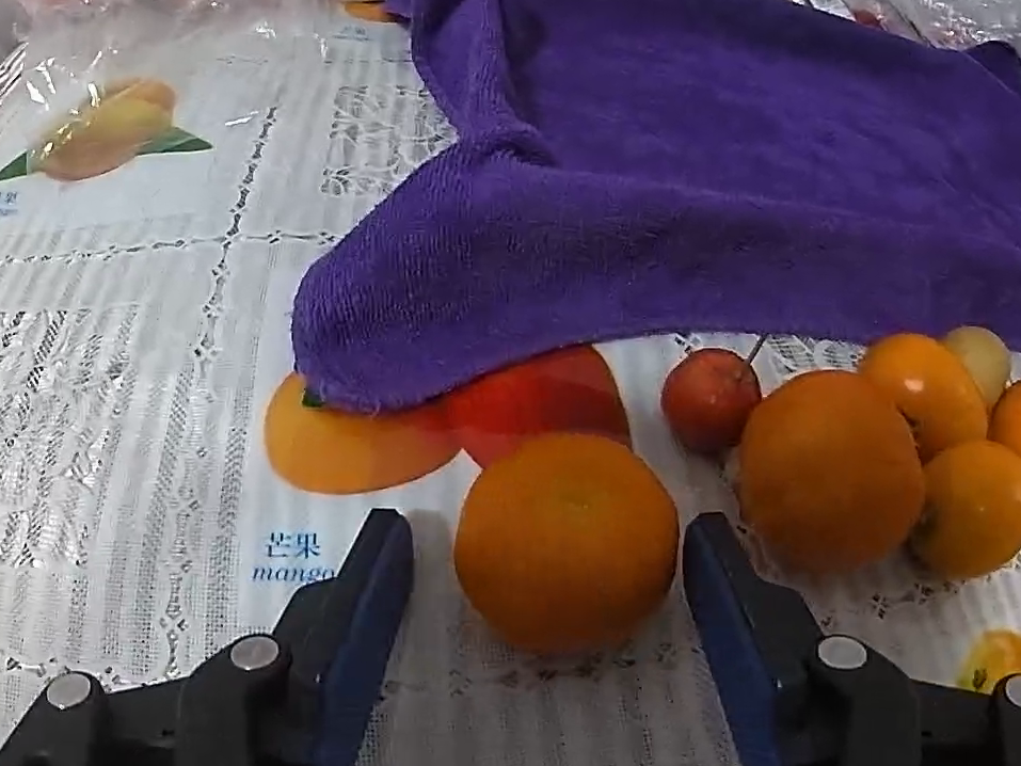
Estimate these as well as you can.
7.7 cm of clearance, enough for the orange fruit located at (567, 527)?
Yes.

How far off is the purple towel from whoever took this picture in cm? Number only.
22.9

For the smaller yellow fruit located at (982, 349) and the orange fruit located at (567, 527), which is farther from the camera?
smaller yellow fruit

